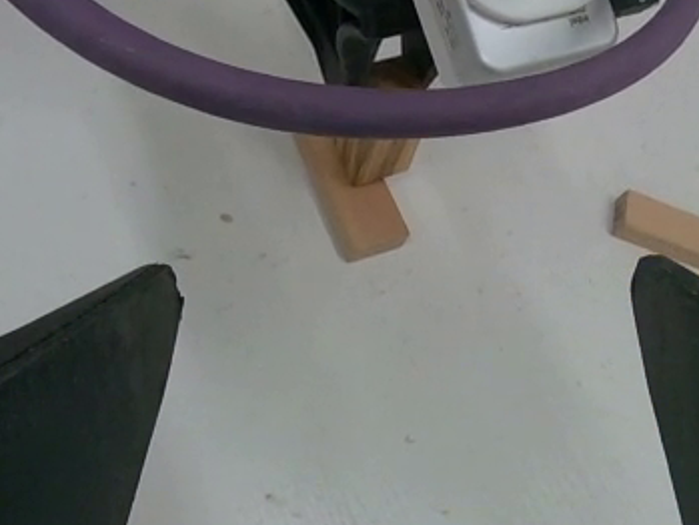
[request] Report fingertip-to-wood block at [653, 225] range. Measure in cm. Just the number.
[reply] 30.7
